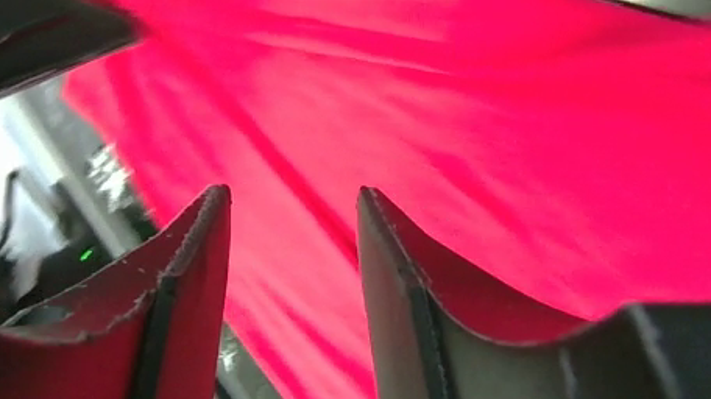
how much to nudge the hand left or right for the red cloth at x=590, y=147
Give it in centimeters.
right: 8.9
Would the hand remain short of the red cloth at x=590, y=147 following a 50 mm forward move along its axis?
No.
